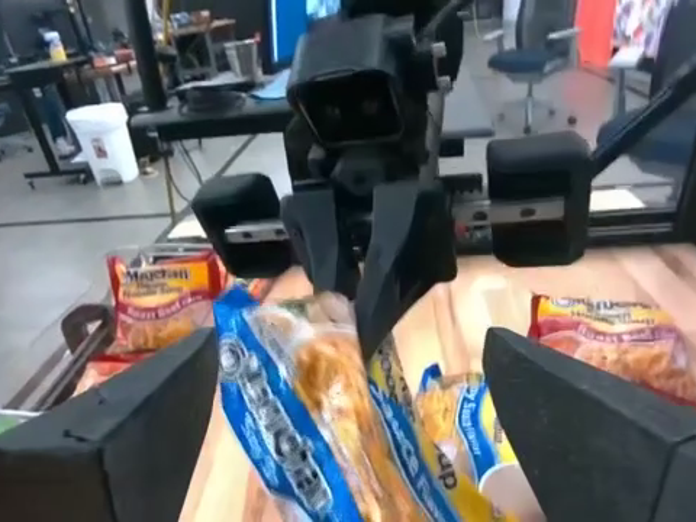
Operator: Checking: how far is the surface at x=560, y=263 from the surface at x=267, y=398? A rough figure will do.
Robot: 152 millimetres
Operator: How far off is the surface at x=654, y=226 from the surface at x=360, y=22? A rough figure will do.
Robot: 590 millimetres
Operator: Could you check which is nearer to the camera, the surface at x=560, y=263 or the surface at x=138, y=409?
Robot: the surface at x=138, y=409
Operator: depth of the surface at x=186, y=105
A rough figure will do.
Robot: 1049 millimetres
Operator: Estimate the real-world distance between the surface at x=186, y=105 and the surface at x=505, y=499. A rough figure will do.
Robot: 1028 millimetres
